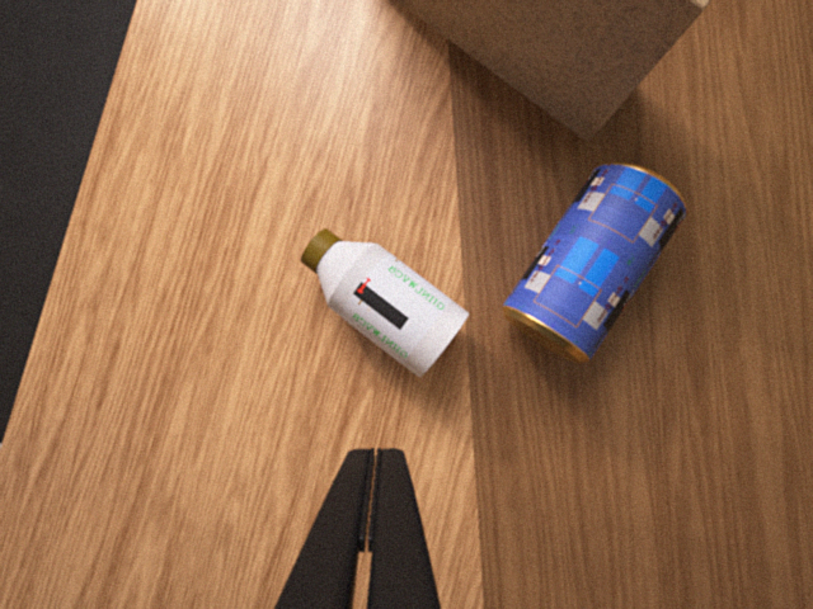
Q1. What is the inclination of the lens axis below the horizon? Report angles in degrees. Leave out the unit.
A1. 86

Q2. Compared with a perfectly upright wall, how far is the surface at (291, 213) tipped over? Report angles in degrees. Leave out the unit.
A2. 90

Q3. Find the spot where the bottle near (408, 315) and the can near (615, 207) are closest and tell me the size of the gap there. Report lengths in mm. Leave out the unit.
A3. 23

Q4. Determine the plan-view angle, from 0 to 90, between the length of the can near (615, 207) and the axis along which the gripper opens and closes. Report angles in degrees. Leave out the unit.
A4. 55

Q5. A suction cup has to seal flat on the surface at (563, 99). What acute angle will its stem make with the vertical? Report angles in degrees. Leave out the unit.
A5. 90

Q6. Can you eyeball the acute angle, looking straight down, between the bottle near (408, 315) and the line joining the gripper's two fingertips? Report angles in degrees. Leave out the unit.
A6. 38

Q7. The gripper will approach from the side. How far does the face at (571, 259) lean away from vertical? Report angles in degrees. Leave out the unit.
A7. 58

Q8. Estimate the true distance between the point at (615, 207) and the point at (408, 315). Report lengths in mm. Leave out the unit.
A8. 144

